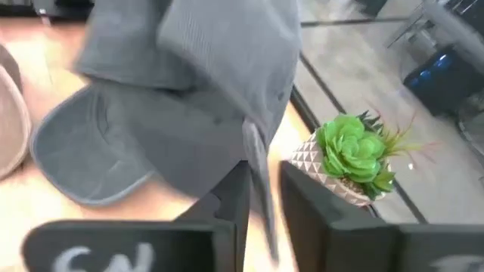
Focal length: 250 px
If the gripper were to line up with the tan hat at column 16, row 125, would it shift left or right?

I'm going with left.

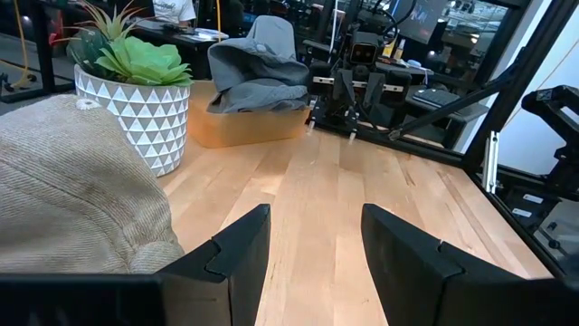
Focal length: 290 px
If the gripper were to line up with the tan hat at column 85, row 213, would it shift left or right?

I'm going with left.

